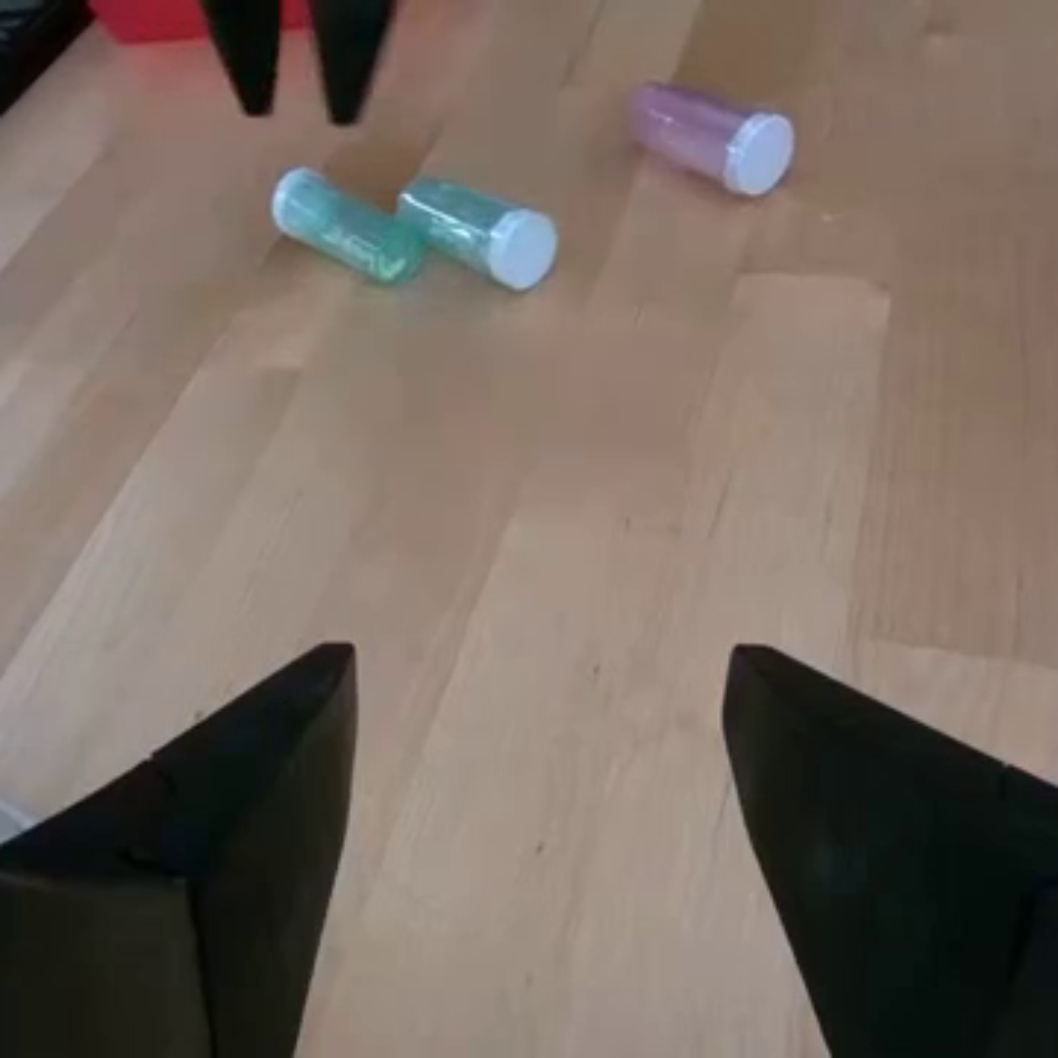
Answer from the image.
the pink bottle span across: 25 mm
viewer distance to the pink bottle: 334 mm
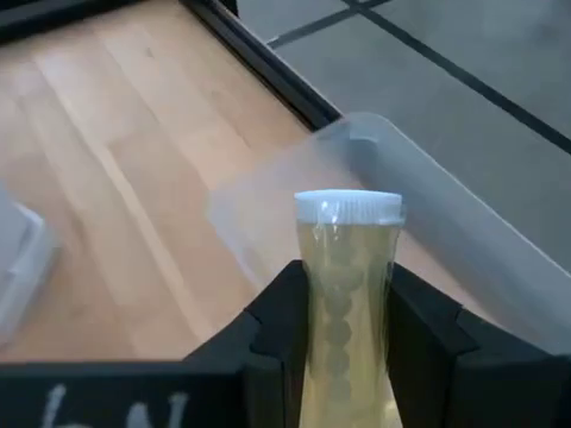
viewer distance to the white cap: 95 mm
